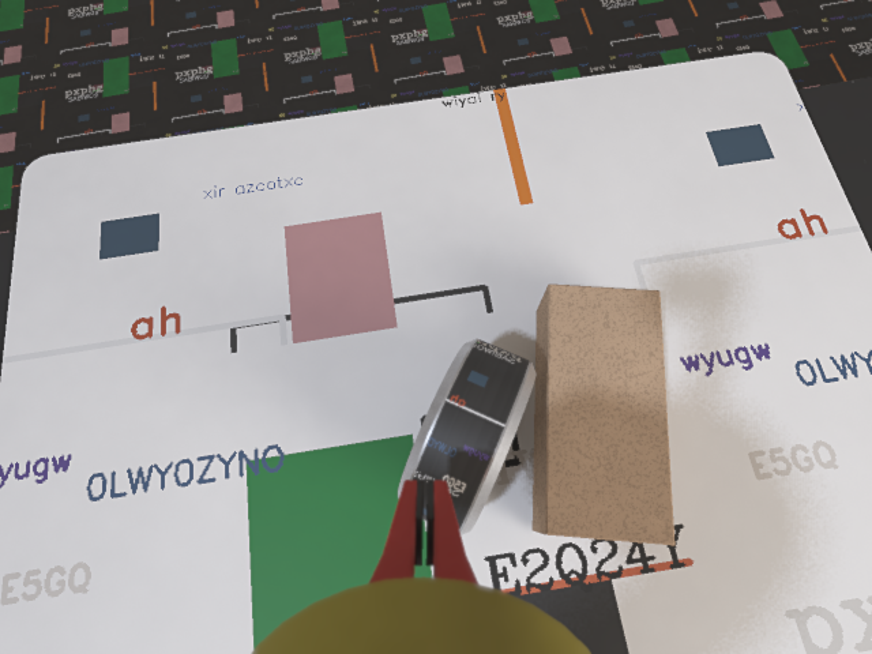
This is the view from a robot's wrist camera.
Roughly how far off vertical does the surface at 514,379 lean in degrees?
55 deg.
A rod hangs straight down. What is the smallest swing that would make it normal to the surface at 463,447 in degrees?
13 deg.
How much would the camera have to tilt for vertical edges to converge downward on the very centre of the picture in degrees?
18 deg.
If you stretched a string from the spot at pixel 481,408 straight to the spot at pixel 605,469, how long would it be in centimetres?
8 centimetres.
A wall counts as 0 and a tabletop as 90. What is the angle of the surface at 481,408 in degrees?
82 deg.
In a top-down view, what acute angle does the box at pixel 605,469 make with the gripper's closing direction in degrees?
86 deg.
